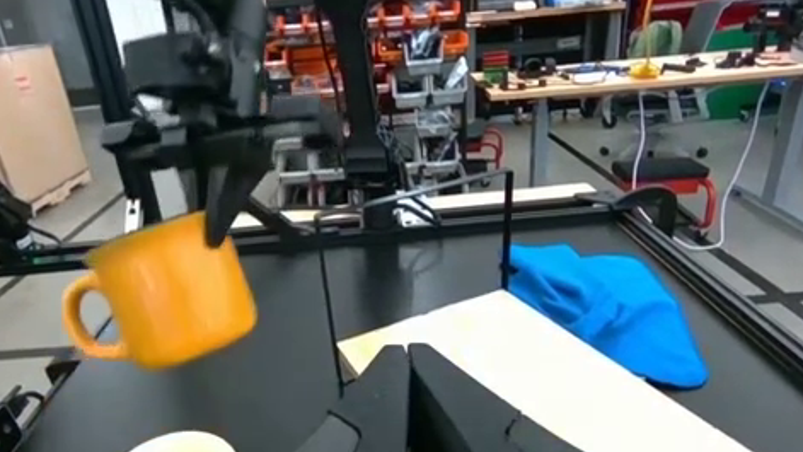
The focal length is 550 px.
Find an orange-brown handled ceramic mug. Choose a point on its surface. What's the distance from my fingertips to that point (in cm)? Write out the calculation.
Where the fingertips would meet: at (408, 364), depth ≈ 10.9 cm
Orange-brown handled ceramic mug: at (164, 292), depth ≈ 37.5 cm
Ahead = object depth - fingertip depth = 37.5 - 10.9 = 26.6 cm
Right of the fingertips ≈ -14.0 cm
Down from the fingertips ≈ -0.4 cm
Straight-line distance = sqrt(ahead^2 + right^2 + down^2) = sqrt(26.6^2 + (-14.0)^2 + (-0.4)^2) = 30.1 cm
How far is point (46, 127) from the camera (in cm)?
354.5
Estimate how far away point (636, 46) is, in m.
2.839
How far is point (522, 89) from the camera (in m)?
2.078
